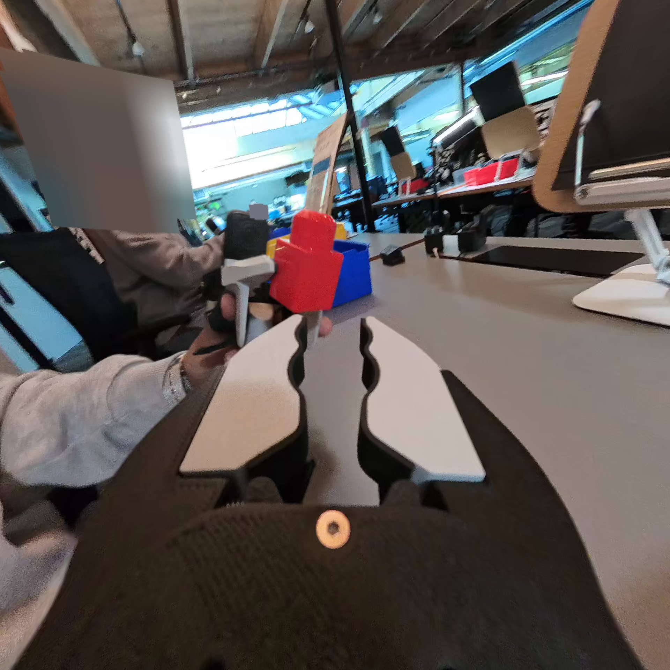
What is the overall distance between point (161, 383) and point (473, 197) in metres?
2.326

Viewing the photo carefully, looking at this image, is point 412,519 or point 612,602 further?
point 612,602

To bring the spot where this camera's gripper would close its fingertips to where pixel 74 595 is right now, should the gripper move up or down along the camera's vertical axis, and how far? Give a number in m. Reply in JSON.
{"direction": "down", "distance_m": 0.049}

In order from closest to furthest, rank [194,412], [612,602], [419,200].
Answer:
[194,412] → [612,602] → [419,200]

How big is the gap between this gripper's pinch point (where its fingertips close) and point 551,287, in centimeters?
43.4

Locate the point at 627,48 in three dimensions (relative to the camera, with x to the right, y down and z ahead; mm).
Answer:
(283, -278, 272)

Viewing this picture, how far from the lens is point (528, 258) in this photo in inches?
21.44

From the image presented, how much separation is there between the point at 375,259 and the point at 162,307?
808 millimetres

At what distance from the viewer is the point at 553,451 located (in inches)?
8.17

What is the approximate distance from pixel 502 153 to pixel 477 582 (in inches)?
92.68

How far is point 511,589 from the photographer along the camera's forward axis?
44 mm

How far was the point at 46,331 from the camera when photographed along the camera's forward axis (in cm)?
344.9

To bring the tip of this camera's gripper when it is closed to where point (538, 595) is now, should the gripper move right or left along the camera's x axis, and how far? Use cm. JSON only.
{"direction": "right", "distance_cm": 3.2}

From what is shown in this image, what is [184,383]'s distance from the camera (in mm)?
300

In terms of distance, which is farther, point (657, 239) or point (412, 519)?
point (657, 239)

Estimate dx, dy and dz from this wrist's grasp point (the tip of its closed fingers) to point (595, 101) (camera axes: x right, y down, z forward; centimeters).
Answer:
(26.9, -23.4, 14.4)

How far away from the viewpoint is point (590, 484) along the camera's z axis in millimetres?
182

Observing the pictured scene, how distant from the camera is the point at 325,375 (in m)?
0.374

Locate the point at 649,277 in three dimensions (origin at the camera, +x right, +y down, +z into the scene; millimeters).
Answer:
(416, -76, 372)

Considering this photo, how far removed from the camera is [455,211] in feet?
7.363

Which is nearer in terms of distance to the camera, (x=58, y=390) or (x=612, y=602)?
(x=612, y=602)

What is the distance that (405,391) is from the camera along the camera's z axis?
86 mm

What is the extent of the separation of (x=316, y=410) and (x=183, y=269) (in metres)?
0.860

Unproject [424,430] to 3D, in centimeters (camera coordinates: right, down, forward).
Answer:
(2.4, 2.5, 7.4)

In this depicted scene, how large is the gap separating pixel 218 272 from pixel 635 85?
42.1cm

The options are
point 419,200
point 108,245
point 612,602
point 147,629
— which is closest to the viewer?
point 147,629

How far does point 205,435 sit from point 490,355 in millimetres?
328
